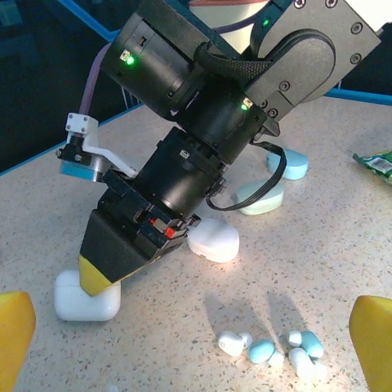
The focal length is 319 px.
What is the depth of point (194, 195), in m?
0.243
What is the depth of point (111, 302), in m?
0.274
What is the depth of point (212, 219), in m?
0.349
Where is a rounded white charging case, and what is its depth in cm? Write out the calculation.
Pixel: (88, 298)
Opposite edges: (54, 295), (120, 295)
Span in pixels = 120 - 54 = 66 px
Actual span ≈ 5.7 cm
Depth = focal length · actual span / span in pixels = 319 · 5.7 / 66 = 27.6 cm
